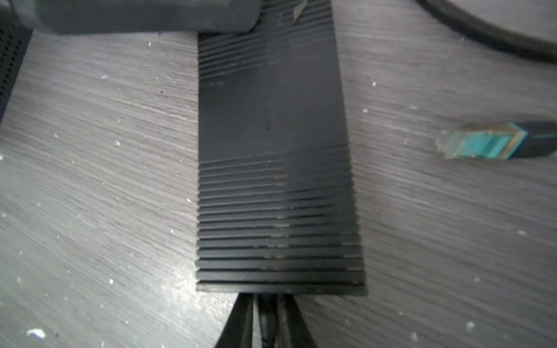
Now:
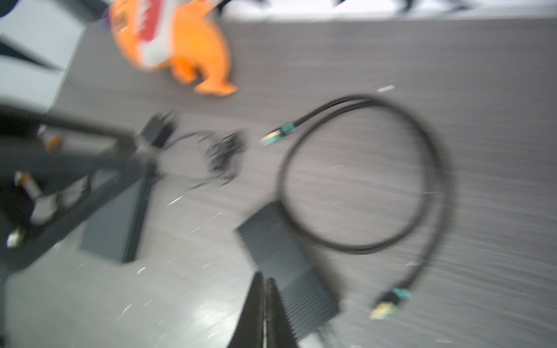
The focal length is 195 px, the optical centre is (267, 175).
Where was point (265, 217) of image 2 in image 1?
out of view
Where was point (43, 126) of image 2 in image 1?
moved
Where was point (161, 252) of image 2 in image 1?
[36, 125]
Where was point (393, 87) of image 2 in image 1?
out of view
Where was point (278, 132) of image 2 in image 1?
out of view
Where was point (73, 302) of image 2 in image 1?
out of view
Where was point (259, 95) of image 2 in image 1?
out of view
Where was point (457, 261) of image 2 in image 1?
out of view
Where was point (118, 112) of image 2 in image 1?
out of view
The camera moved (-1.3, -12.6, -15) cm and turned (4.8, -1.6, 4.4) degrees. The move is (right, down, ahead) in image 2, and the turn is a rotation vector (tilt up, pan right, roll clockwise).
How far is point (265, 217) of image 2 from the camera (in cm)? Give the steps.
Match in image 1: out of view, so can't triangulate
Depth by eye ≈ 25.2 cm
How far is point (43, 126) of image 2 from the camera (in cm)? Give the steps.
Match in image 1: it moved, so can't triangulate
Depth by eye ≈ 13.8 cm
